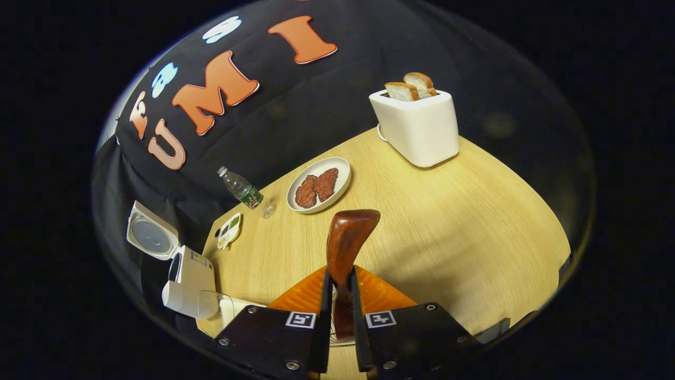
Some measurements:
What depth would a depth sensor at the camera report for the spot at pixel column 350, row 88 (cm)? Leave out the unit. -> 50.8
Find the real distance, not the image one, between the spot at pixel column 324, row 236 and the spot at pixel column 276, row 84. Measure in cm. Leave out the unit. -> 59.1
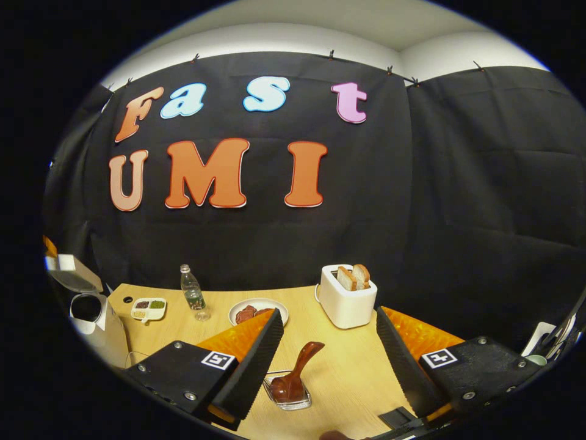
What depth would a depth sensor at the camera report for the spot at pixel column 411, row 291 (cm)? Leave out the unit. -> 79.0
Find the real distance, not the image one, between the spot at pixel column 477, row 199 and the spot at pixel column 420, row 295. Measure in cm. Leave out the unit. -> 57.9
